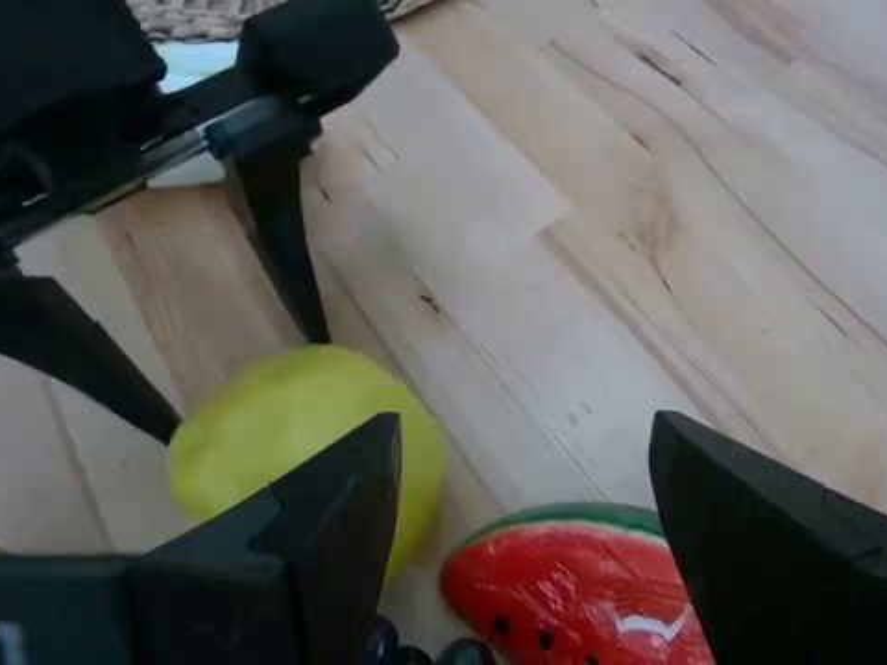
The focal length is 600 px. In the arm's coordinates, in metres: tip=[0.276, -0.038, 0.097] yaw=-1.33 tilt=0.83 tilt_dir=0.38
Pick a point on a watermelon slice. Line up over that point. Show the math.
Watermelon slice: pixel (562, 584)
Going straight down, the gripper lands at: (549, 510)
Error right in the image ≈ 0.003 m
Error up in the image ≈ -0.019 m
Image right, in the arm's axes = (cos(yaw), sin(yaw)) = (cos(-1.33), sin(-1.33)) = (0.238, -0.971)
Image up, in the arm's axes = (-sin(yaw), cos(yaw)) = (0.971, 0.238)
Move = error right × image right + error up × image up = 0.003 × (0.238, -0.971) + (-0.019) × (0.971, 0.238) = (-0.018, -0.007) m
Goal = tip + move = (0.276, -0.038) + (-0.018, -0.007) = (0.258, -0.045) m
Length of the move = √((-0.018)² + (-0.007)²) = 0.019 m
Lined up to begin with (within 0.02 m)? 0.019 < 0.02, so yes
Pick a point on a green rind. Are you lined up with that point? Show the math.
Green rind: pixel (610, 516)
Going straight down, the gripper lands at: (549, 510)
Error right in the image ≈ 0.018 m
Error up in the image ≈ -0.002 m
Image right, in the arm's axes = (cos(yaw), sin(yaw)) = (cos(-1.33), sin(-1.33)) = (0.238, -0.971)
Image up, in the arm's axes = (-sin(yaw), cos(yaw)) = (0.971, 0.238)
Move = error right × image right + error up × image up = 0.018 × (0.238, -0.971) + (-0.002) × (0.971, 0.238) = (0.002, -0.018) m
Goal = tip + move = (0.276, -0.038) + (0.002, -0.018) = (0.278, -0.056) m
Length of the move = √(0.002² + (-0.018)²) = 0.018 m
Lined up (within 0.02 m)? 0.018 < 0.02, so yes
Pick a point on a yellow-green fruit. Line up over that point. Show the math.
Yellow-green fruit: pixel (311, 390)
Going straight down, the gripper lands at: (549, 510)
Error right in the image ≈ -0.062 m
Error up in the image ≈ 0.028 m
Image right, in the arm's axes = (cos(yaw), sin(yaw)) = (cos(-1.33), sin(-1.33)) = (0.238, -0.971)
Image up, in the arm's axes = (-sin(yaw), cos(yaw)) = (0.971, 0.238)
Move = error right × image right + error up × image up = -0.062 × (0.238, -0.971) + 0.028 × (0.971, 0.238) = (0.012, 0.067) m
Goal = tip + move = (0.276, -0.038) + (0.012, 0.067) = (0.288, 0.029) m
Length of the move = √(0.012² + 0.067²) = 0.068 m
Lined up to begin with (within 0.02 m)? 0.068 ≥ 0.02, so no
